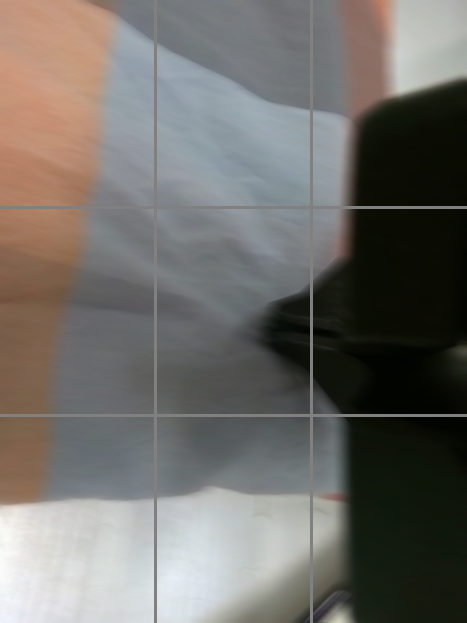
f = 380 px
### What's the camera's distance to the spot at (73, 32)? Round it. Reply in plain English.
It's roughly 5 inches from the lens.

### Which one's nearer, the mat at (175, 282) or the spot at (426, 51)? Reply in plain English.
The mat at (175, 282) sits closer.

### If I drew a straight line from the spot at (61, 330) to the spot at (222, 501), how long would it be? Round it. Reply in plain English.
About 3 inches.

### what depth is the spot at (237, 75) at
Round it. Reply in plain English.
Somewhere near 6 inches.

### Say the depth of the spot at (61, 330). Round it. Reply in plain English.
Its depth is about 4 inches.

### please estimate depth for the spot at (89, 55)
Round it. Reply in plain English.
About 5 inches from the camera.

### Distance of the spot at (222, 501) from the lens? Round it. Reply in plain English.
It's 5 inches away.

